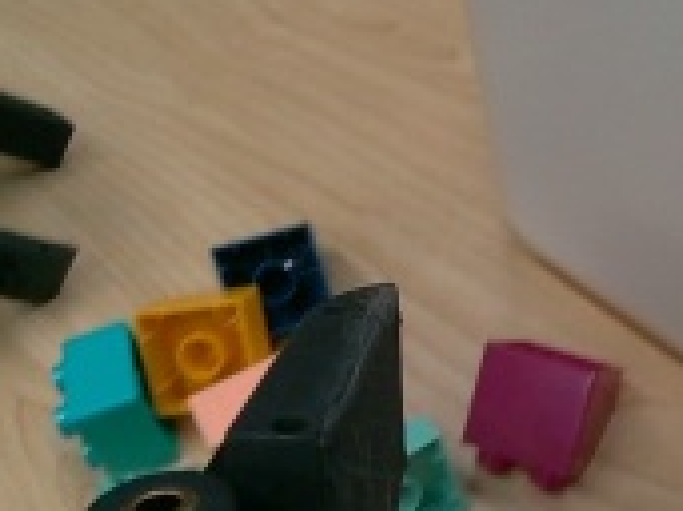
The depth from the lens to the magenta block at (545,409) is 216 millimetres.
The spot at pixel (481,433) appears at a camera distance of 225 millimetres.
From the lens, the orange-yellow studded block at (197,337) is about 260 millimetres away.
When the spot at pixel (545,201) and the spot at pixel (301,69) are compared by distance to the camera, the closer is the spot at pixel (545,201).
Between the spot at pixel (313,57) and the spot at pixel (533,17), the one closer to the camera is the spot at pixel (533,17).
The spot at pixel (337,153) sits 356 millimetres from the camera.
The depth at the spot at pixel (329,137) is 366 millimetres.
